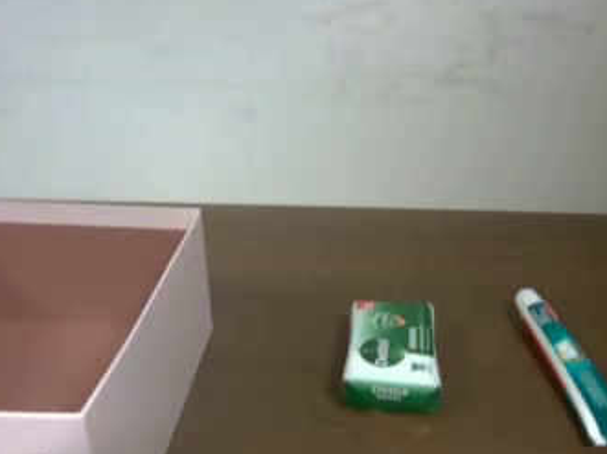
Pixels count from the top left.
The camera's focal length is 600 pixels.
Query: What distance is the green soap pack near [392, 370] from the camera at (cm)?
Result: Approx. 34.8 cm
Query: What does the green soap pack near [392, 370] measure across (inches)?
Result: Approx. 2.0 in
